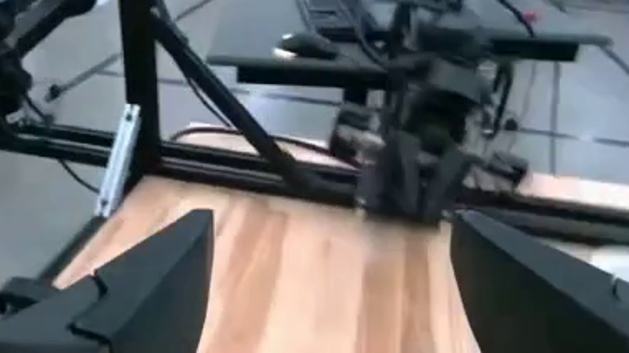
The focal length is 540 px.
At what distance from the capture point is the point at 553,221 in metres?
0.733

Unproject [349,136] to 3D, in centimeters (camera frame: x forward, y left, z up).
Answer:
(52.6, -3.3, 4.0)

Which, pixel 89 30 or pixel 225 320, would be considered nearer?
pixel 225 320

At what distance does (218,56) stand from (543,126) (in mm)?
2591

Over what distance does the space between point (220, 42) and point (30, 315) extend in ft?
3.713

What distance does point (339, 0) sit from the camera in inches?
56.02

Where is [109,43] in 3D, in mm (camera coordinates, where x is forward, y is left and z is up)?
(3919, 1552, 1006)

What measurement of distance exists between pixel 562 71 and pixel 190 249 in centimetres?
442.6

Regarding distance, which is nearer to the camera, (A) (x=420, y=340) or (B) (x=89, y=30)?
(A) (x=420, y=340)

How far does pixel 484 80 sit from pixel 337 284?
0.270 meters

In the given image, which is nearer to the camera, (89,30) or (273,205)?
(273,205)

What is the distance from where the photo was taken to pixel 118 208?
690 mm

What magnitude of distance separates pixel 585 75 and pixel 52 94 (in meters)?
3.710

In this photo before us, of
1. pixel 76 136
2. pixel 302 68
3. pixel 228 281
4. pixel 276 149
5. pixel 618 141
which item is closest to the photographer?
pixel 228 281

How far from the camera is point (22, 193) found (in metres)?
2.239

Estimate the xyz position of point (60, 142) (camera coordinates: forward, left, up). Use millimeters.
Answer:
(798, 390, 52)

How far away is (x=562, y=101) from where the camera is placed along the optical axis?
11.646 ft

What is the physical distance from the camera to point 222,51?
1084mm

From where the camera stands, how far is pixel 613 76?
13.393 feet

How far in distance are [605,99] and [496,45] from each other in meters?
3.021

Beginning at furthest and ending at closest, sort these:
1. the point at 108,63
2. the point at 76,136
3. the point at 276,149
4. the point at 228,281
the point at 108,63 > the point at 76,136 > the point at 276,149 > the point at 228,281

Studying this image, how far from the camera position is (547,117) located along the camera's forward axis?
10.699ft

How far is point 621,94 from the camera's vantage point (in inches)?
147.20
